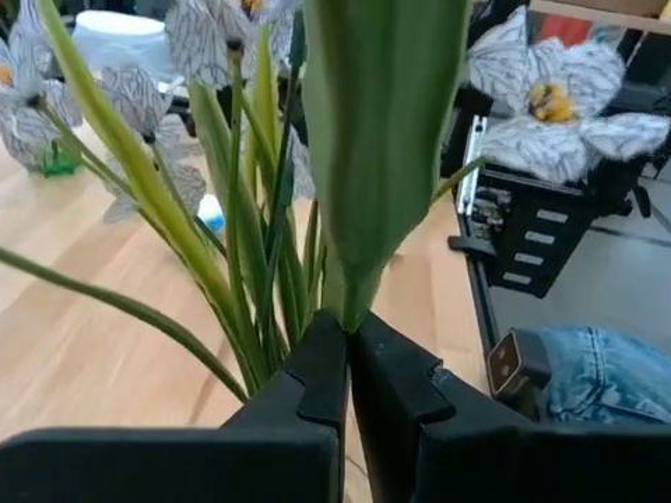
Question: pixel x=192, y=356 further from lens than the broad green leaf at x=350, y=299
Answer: Yes.

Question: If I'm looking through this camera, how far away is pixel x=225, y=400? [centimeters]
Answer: 33.8 cm.

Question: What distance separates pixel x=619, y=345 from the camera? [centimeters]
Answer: 66.2 cm.

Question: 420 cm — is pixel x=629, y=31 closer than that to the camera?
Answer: Yes.

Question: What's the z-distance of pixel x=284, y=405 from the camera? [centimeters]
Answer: 6.1 cm.

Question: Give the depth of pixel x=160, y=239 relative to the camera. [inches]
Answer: 19.0 in.

